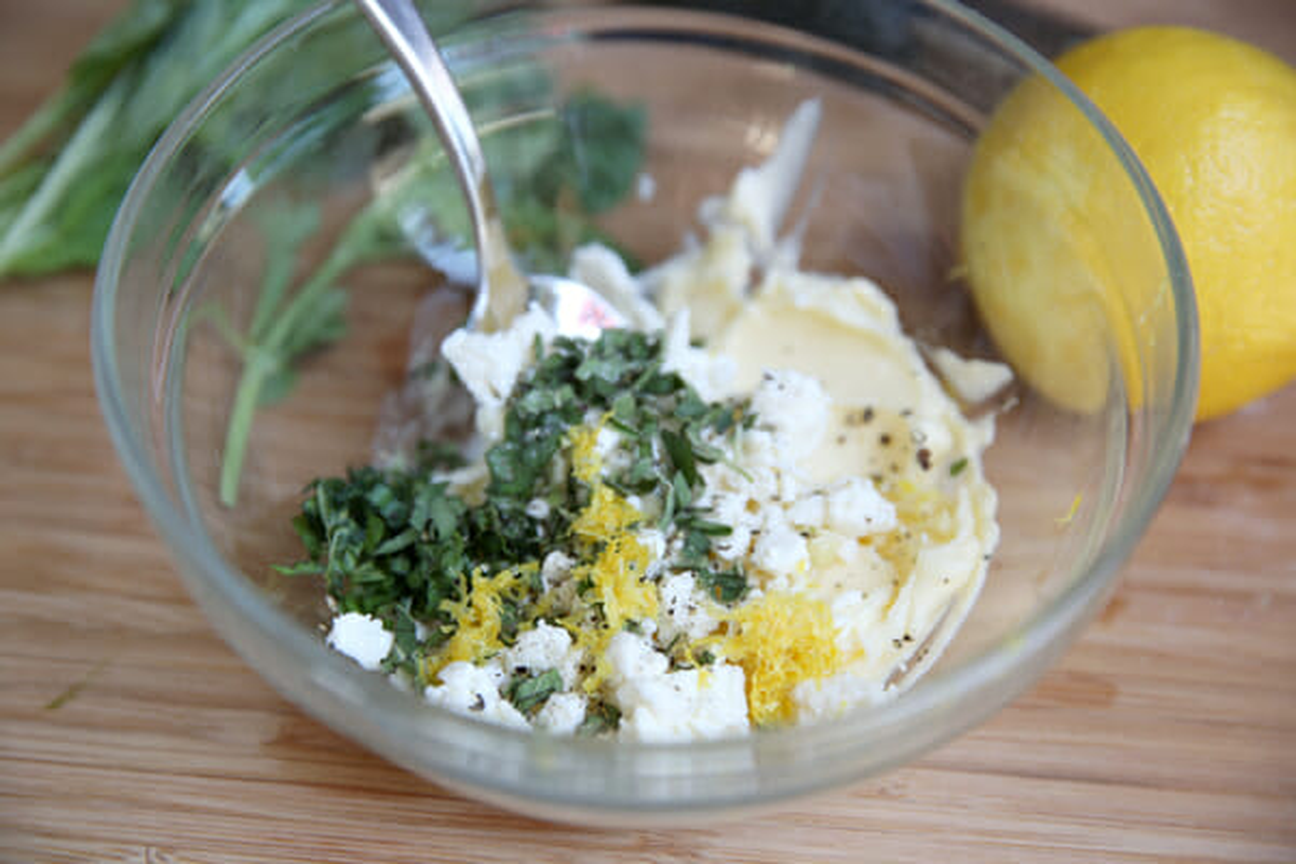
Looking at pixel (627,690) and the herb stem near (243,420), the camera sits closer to pixel (627,690).
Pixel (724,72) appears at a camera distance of 30 centimeters.
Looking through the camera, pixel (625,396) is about 25 centimeters away.
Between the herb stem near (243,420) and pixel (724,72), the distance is 10 centimeters.
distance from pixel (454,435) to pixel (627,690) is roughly 7 centimeters
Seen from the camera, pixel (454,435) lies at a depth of 28 centimeters.
